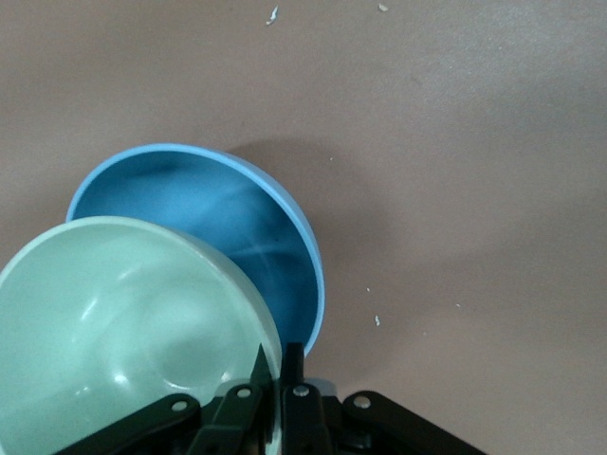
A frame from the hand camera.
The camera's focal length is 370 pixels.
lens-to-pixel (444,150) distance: 196 mm
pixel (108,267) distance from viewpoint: 167 mm
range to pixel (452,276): 209 mm
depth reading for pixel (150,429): 98 mm
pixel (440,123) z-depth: 194 mm
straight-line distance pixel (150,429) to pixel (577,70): 235 mm
